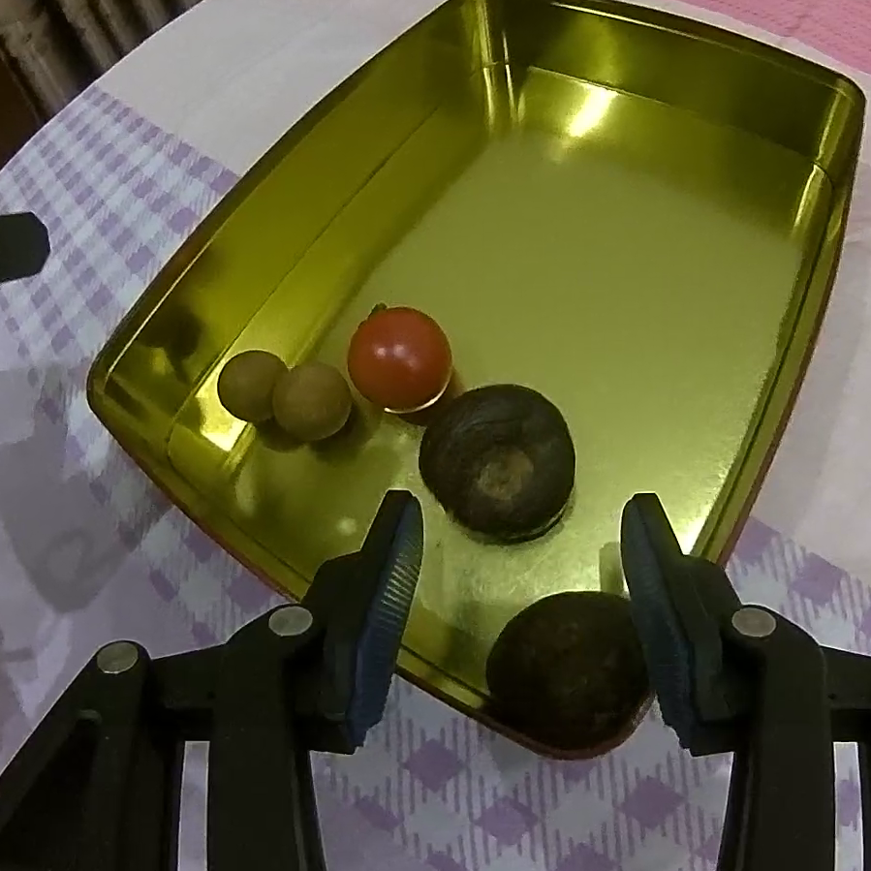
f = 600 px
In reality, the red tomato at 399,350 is 0.031 m wide.
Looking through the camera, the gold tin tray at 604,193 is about 0.221 m away.
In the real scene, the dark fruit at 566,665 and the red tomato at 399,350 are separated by 0.096 m, point to point.
